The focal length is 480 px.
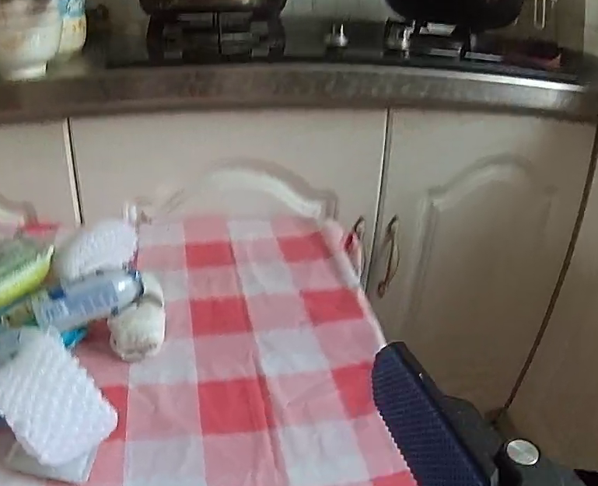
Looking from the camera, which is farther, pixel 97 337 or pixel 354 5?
pixel 354 5

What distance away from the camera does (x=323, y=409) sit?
0.354m

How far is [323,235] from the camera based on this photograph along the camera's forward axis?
0.592 metres

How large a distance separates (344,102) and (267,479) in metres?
0.447

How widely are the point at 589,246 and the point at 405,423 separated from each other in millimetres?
802

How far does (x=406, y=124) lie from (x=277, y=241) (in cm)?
23.3

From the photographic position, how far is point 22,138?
517mm

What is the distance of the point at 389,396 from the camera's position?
11.4 cm

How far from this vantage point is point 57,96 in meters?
0.483

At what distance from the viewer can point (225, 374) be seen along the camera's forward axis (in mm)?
378

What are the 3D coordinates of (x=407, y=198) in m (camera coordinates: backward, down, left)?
(-0.665, -0.060, -0.157)

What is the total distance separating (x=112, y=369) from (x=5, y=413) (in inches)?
5.22

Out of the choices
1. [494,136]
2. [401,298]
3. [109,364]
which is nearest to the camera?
[109,364]

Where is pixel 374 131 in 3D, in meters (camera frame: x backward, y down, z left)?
(-0.610, -0.142, -0.103)

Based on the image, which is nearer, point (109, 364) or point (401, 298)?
point (109, 364)

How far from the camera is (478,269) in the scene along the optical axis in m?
0.754

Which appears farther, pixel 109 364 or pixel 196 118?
pixel 196 118

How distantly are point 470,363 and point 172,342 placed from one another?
653 mm

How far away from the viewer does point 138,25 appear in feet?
3.052

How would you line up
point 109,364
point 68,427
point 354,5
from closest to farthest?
point 68,427
point 109,364
point 354,5

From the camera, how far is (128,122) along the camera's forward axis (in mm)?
540

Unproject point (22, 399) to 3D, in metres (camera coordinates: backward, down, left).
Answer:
(-0.243, 0.099, 0.163)

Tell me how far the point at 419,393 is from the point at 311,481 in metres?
0.235
